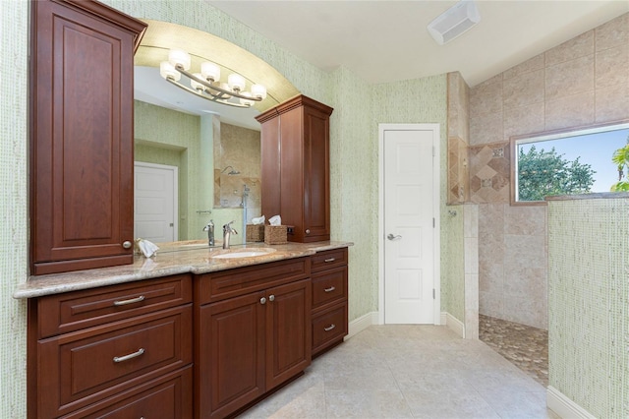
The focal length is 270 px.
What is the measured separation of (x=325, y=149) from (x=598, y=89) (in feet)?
8.85

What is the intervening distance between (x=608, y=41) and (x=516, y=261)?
2306 millimetres

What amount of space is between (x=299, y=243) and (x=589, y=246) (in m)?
1.93

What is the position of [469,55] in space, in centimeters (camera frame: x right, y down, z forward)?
(157, -156, 273)

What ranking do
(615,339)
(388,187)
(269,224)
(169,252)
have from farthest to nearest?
(388,187) → (269,224) → (169,252) → (615,339)

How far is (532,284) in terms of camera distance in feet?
9.93

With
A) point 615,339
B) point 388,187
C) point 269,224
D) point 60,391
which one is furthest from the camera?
point 388,187

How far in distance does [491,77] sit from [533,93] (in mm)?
524

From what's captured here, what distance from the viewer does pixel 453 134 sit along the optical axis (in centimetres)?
306

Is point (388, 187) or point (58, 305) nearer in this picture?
point (58, 305)

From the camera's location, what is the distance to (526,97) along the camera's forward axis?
121 inches

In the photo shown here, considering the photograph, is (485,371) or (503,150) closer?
(485,371)

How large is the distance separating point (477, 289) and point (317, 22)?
2876mm

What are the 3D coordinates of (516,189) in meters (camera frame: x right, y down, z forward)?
(2.38, -0.24, 3.17)

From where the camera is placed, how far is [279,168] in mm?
2621

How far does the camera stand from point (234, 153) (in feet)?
7.88

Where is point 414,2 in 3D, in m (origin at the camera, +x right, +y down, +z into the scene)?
(0.73, -1.51, 1.97)

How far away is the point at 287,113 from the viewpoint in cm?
258

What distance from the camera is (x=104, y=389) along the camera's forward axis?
1136 millimetres

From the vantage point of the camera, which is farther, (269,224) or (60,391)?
(269,224)

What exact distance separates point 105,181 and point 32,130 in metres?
0.32

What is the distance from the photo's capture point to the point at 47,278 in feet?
3.69

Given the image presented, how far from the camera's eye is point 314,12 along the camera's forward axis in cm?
203
